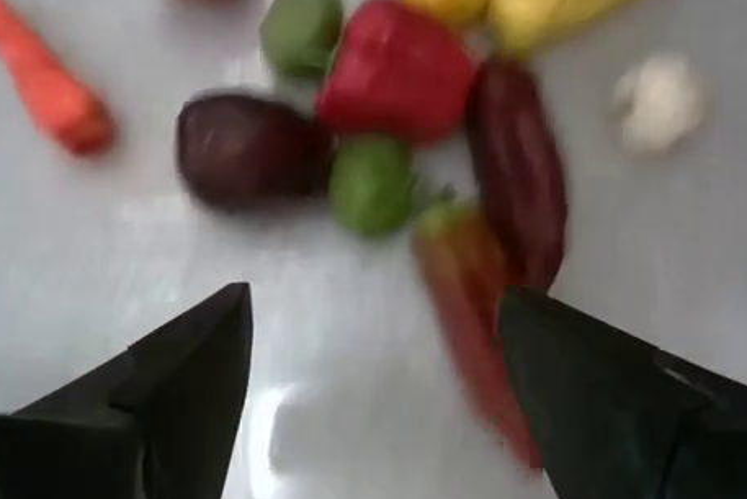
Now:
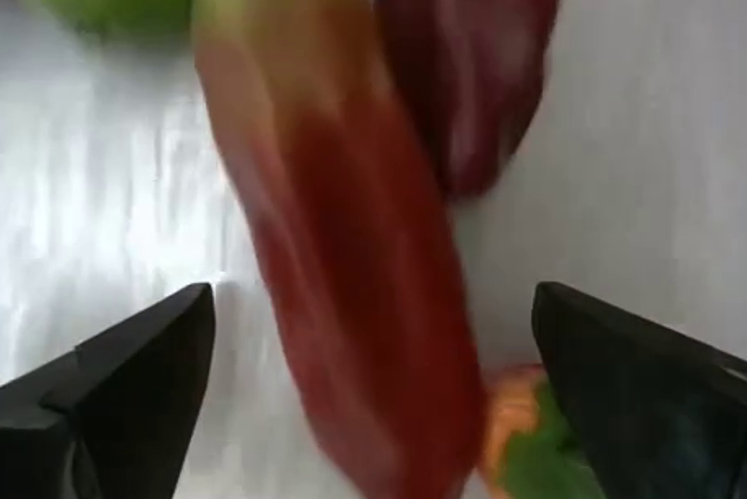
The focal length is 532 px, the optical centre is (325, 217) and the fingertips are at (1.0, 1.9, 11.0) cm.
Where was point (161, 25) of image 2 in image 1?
[393, 228]
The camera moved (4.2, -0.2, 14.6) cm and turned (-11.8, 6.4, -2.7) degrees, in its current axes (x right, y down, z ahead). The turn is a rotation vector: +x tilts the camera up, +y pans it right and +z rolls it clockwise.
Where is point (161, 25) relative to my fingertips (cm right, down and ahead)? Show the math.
Match in image 1: (393, 228)
Lens distortion: small
With the camera's turn undone = (393, 228) rotated by (11.8, -6.4, 2.7) degrees = (336, 119)
Parallax in x = 336 - 161 = 175 px
Pixels from centre = 336 - 325 = 11 px
Depth = (focal length * move right - pixels from centre * move ahead) / parallax = (532 * 4.2 - 11 * 14.6) / 175 = (2234.4 - 160.6) / 175 = 2073.8 / 175 = 11.9 cm
Right of the camera = (x - centre x) * depth / focal length = (161 - 325) * 11.9 / 532 = -3.7 cm
Down from the camera = (y - centre y) * depth / focal length = (25 - 217) * 11.9 / 532 = -4.3 cm
From the fingertips = (right, down, depth) - fingertips = (-3.7, -4.3, 11.9) - (1.0, 1.9, 11.0) = (-4.7, -6.2, 0.9) cm
Would the fingertips close on that exact spot? no
